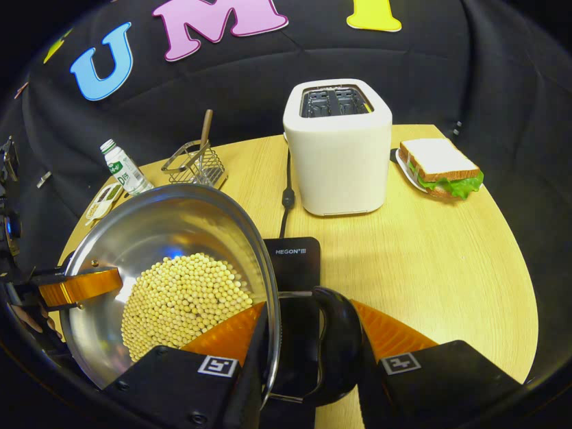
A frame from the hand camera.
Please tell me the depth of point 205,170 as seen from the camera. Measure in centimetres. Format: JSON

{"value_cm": 40.2}

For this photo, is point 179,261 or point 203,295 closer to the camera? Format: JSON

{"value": "point 203,295"}

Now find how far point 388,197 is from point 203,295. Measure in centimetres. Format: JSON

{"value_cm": 28.8}

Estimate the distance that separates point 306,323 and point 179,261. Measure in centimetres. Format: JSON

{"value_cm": 15.3}

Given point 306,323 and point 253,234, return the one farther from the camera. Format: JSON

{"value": "point 306,323"}

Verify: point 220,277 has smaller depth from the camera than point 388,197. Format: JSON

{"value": true}

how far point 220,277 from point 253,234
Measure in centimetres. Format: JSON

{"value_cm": 9.1}

